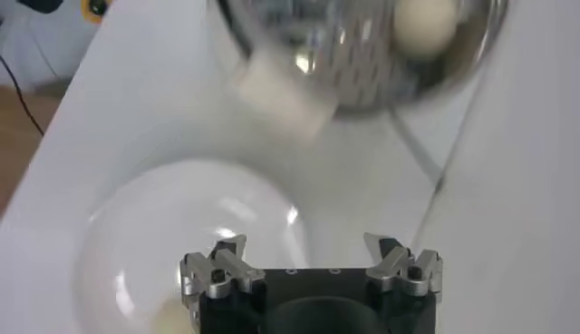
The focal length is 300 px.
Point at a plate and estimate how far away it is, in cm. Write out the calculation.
Location: (196, 201)
Opposite edges: (72, 285), (282, 195)
Apparent size = sqrt((282 - 72)^2 + (285 - 195)^2) = 228 px
Actual size ≈ 28.0 cm
Depth = focal length * actual size / apparent size = 300 * 28.0 / 228 = 36.8 cm
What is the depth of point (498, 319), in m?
0.381
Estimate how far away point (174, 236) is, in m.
0.406
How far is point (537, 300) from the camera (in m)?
0.352
